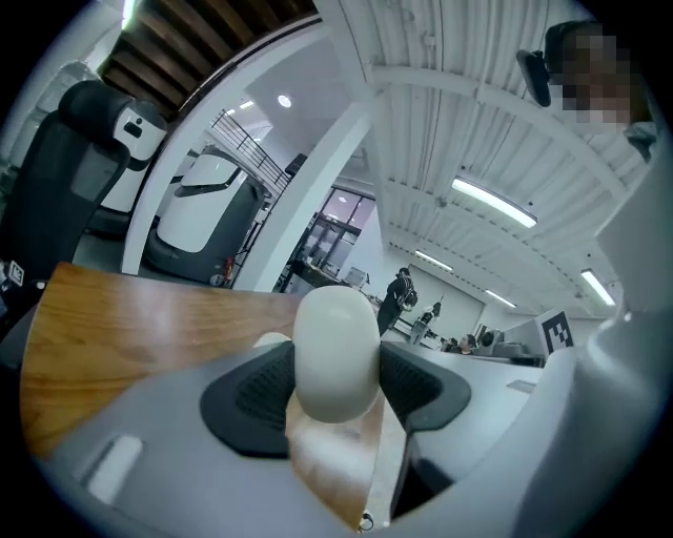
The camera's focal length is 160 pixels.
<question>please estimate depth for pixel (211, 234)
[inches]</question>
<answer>41.1</answer>
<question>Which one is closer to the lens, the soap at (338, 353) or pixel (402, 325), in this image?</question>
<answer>soap at (338, 353)</answer>
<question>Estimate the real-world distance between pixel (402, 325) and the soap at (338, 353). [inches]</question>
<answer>230.8</answer>
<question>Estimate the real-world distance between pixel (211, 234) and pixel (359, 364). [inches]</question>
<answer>55.5</answer>
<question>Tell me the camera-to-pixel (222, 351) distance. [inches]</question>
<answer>9.7</answer>
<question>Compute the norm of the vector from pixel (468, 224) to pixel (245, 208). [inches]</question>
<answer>127.2</answer>
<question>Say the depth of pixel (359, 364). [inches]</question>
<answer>3.3</answer>
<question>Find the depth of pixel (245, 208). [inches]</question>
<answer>47.4</answer>
